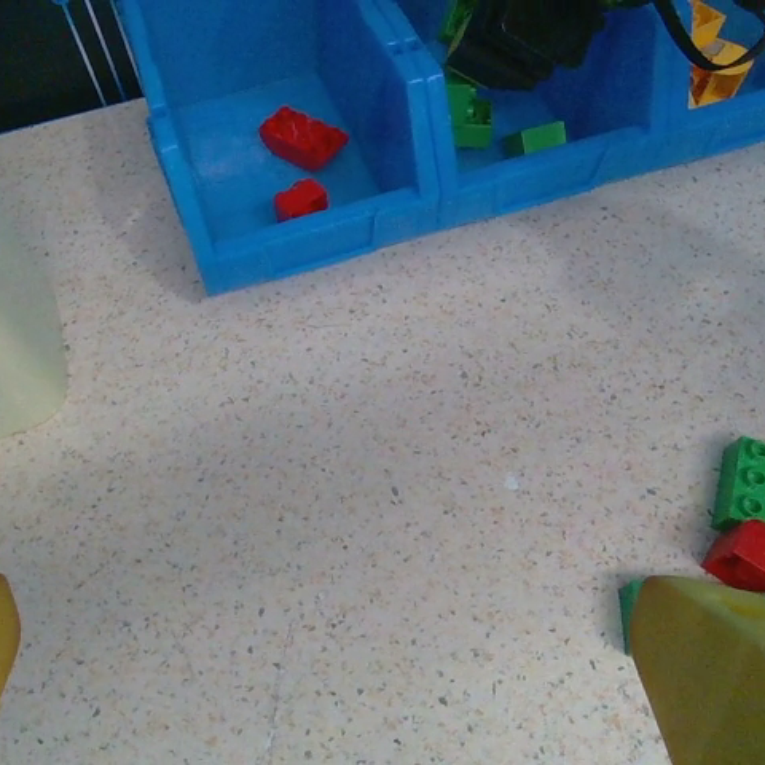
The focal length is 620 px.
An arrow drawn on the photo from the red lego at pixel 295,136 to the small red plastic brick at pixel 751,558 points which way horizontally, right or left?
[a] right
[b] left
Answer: [a] right
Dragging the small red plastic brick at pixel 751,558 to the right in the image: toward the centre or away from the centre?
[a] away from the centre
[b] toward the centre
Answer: [a] away from the centre
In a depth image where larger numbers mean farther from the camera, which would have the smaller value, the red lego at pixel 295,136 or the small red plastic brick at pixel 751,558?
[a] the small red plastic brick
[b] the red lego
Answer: [a] the small red plastic brick
